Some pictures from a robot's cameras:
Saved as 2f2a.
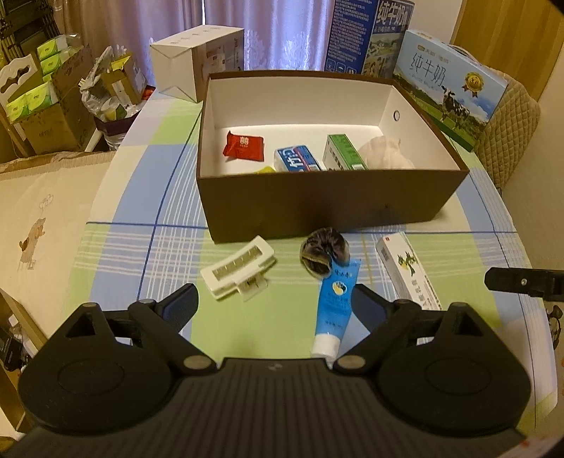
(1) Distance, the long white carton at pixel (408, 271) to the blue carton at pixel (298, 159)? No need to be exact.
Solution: 9 inches.
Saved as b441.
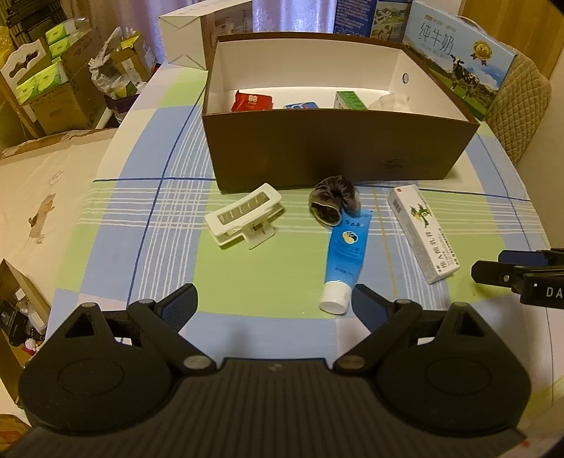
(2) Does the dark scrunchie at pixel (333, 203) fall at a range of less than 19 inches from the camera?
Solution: Yes.
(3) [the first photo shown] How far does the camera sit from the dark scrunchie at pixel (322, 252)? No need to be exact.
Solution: 12 inches.
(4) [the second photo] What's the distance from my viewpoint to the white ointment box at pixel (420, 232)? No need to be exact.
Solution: 11 inches.
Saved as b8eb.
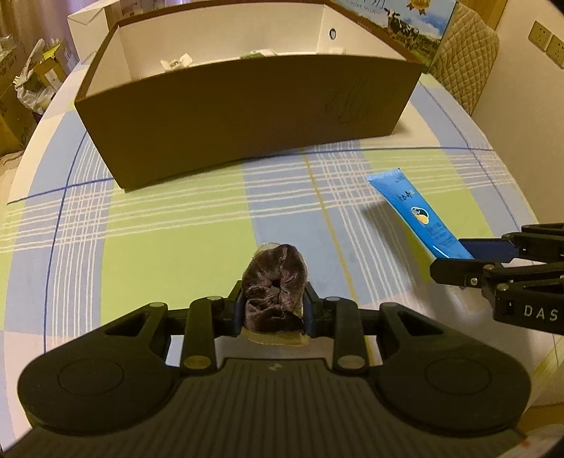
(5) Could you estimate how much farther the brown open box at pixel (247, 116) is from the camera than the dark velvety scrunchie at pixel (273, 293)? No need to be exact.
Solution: 4 inches.
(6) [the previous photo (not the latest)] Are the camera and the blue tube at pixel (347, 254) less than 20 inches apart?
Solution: Yes.
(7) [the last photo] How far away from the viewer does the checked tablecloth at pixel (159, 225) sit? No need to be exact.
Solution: 9 inches.
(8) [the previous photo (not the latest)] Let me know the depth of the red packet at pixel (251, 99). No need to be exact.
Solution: 15 inches.
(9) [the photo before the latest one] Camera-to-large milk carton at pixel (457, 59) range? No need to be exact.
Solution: 16 inches.
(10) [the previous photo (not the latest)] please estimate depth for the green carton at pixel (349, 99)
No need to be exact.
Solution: 14 inches.
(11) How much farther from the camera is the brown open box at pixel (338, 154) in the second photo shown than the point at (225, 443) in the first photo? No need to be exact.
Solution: 10 inches.
